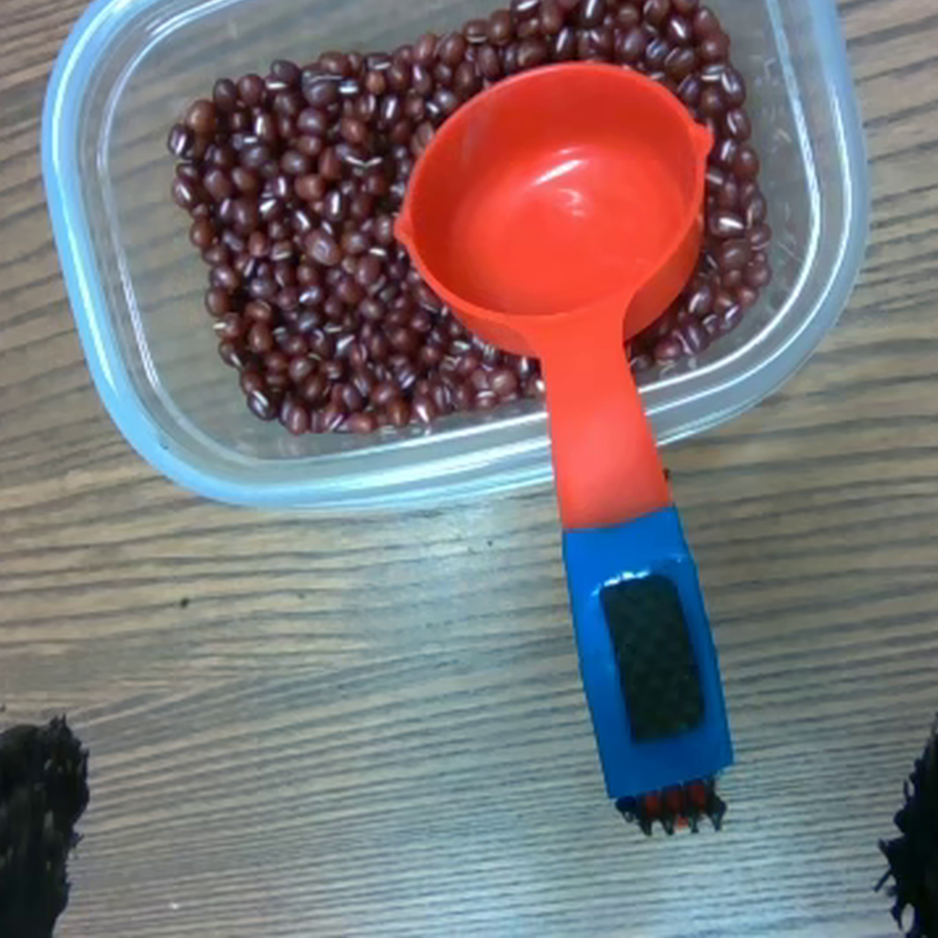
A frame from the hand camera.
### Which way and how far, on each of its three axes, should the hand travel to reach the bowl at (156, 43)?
left 2.9 inches, up 3.0 inches, forward 5.0 inches

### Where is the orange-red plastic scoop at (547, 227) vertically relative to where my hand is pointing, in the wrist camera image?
up 1.5 inches

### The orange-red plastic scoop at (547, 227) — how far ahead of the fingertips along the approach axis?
5.3 inches

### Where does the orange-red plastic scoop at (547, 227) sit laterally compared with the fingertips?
right 0.4 inches

